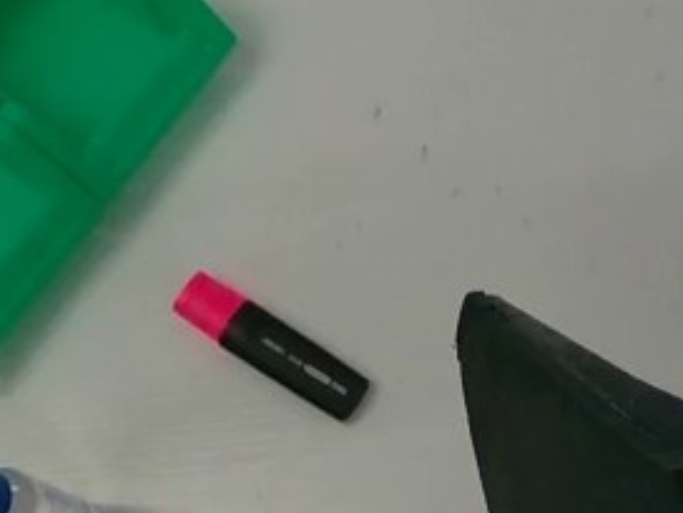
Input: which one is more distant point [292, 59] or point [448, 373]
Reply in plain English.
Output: Between point [292, 59] and point [448, 373], the more distant from the lens is point [292, 59].
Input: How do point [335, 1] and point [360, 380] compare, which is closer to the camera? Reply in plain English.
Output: Checking point [335, 1] against point [360, 380], the one with less depth is point [360, 380].
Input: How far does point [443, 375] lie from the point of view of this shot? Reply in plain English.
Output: The photo places point [443, 375] at a depth of 47.4 centimetres.
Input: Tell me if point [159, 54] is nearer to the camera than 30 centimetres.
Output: Nope.
